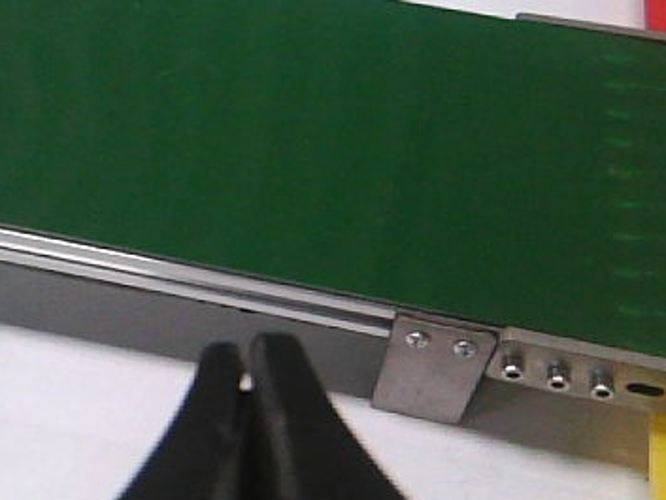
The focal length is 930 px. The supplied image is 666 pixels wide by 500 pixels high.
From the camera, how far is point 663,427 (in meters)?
0.343

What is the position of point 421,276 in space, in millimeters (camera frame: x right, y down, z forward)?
(29, 9, 318)

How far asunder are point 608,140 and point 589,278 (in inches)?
2.52

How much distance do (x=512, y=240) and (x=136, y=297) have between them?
0.435 ft

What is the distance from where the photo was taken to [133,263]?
0.313 metres

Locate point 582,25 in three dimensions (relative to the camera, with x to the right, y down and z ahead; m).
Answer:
(0.103, -0.093, 0.391)

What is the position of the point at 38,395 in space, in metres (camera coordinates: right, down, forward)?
(-0.112, 0.055, 0.354)

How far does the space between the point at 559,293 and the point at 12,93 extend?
0.691 ft

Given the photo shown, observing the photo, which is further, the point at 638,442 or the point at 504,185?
the point at 638,442

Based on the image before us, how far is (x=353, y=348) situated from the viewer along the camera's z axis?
1.095 ft

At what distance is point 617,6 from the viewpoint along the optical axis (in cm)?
50.6

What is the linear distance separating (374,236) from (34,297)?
0.129 meters

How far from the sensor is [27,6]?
367 mm

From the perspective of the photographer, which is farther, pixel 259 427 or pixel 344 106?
pixel 344 106

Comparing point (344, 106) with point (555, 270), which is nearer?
point (555, 270)

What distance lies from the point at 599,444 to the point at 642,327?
2.76 inches

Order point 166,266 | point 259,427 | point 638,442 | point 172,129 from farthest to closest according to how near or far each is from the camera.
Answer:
point 638,442
point 172,129
point 166,266
point 259,427

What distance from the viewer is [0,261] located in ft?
1.053

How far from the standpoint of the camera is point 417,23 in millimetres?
384

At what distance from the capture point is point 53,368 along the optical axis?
1.182 feet

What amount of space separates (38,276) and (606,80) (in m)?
0.232

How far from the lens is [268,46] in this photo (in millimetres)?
369

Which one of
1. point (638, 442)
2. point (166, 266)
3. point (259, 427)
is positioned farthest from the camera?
point (638, 442)
